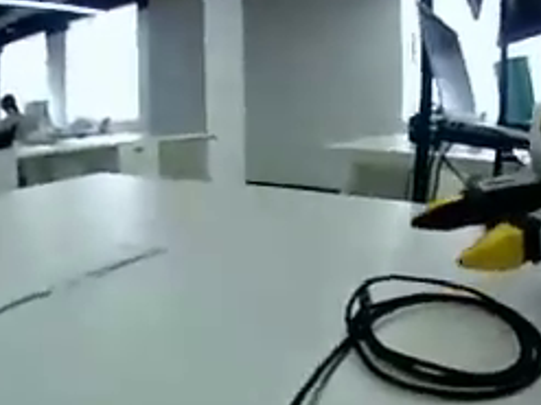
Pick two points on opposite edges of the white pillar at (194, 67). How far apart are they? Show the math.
Actual size ≈ 104.8 cm
Edges: (143, 67), (242, 67)
Size in the image = 242 - 143 = 99 px
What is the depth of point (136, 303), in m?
0.389
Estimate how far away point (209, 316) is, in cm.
36.4
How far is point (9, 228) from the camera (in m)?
0.655
